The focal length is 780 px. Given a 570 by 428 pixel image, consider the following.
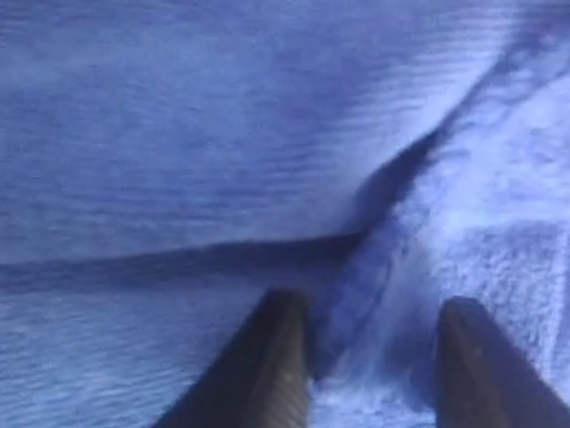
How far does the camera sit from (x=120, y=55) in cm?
9.8

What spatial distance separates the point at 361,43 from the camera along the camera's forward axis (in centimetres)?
10.1

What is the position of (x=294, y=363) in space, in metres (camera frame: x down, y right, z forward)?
(0.019, 0.001, 0.101)

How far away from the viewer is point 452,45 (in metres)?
0.103

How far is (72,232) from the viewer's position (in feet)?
0.333

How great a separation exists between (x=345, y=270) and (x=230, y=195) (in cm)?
2.3

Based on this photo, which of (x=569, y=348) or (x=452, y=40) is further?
(x=569, y=348)

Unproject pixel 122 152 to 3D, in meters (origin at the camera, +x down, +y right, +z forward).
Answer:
(-0.008, -0.020, 0.100)

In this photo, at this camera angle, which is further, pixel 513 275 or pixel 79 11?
pixel 513 275

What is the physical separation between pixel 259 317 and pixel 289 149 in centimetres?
2.3

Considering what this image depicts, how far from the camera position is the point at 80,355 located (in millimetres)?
108

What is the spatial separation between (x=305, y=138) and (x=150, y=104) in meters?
0.020

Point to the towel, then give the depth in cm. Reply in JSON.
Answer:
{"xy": [186, 37], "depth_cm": 9.8}

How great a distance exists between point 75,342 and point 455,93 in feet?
0.197

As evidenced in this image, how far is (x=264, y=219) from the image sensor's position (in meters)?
0.107

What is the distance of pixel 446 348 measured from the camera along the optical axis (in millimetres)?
105

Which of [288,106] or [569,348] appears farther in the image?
[569,348]

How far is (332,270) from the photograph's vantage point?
115 millimetres
